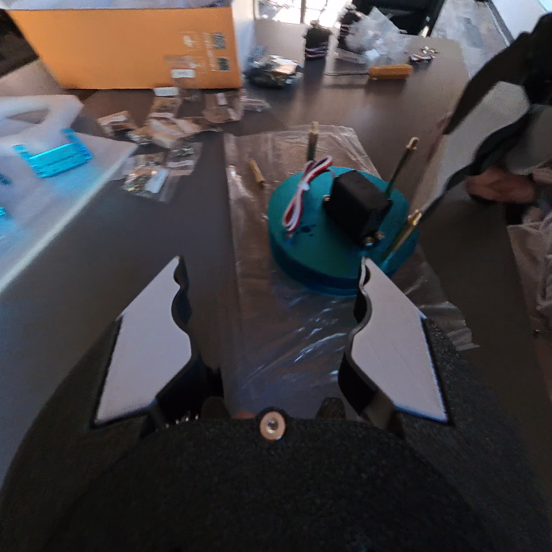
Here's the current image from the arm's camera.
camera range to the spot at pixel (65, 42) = 31.9 cm.
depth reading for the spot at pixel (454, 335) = 18.3 cm.
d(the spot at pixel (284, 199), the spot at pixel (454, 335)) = 17.4 cm.
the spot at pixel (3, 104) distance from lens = 31.2 cm.
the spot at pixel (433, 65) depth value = 42.6 cm.
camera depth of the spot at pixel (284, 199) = 19.3 cm.
